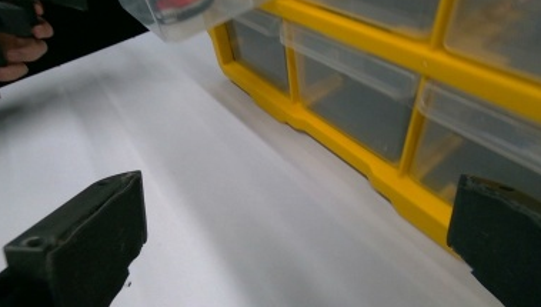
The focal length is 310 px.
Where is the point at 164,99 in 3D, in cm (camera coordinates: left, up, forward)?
(13.0, 6.7, 38.1)

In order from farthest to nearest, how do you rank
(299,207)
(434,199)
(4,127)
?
(4,127) > (299,207) > (434,199)

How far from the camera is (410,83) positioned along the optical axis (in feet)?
0.555

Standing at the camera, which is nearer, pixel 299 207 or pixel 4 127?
pixel 299 207

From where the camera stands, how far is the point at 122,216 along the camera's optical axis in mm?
75

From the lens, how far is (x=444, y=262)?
0.197 m

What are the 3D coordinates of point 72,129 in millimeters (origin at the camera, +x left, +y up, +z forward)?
(236, 29, 363)

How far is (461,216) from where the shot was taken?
0.083 meters

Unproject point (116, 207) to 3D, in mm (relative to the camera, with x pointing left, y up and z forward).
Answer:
(37, -13, 73)

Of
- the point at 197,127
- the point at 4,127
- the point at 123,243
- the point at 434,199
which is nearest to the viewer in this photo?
the point at 123,243

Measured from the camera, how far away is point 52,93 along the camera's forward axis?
0.432 meters

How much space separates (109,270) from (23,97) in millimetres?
493

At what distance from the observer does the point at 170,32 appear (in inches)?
7.85

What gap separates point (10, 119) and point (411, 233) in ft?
1.591

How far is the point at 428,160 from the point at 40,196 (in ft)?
1.107

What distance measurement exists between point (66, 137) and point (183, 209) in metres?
0.200

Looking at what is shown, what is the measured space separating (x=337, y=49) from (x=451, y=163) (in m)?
0.099

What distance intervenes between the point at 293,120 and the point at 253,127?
0.154ft

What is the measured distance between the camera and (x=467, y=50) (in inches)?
5.71

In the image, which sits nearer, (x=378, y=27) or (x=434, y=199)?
(x=378, y=27)

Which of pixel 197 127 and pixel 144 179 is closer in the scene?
pixel 144 179

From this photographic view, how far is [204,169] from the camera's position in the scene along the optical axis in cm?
28.7

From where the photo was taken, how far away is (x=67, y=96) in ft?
1.376
